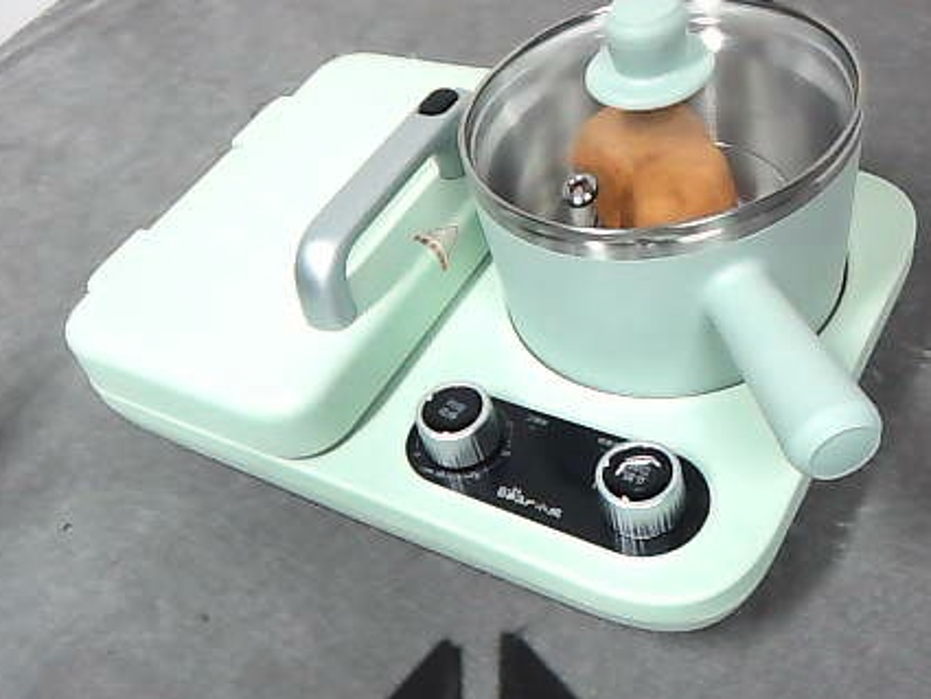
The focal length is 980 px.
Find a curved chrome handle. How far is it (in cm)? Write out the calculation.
Location: (426, 136)
Edges: (303, 310), (464, 92)
Size in pixels = √((464 - 303)² + (310 - 92)²) = 271 px
Actual size ≈ 13.0 cm
Depth = focal length · actual size / size in pixels = 980 · 13.0 / 271 = 47.0 cm
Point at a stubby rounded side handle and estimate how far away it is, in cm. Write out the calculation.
Location: (824, 426)
Edges: (755, 398), (820, 346)
Size in pixels = √((820 - 755)² + (398 - 346)²) = 83 px
Actual size ≈ 2.7 cm
Depth = focal length · actual size / size in pixels = 980 · 2.7 / 83 = 31.9 cm
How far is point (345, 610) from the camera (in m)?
0.451
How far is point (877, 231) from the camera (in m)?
0.446
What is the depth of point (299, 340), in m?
0.440
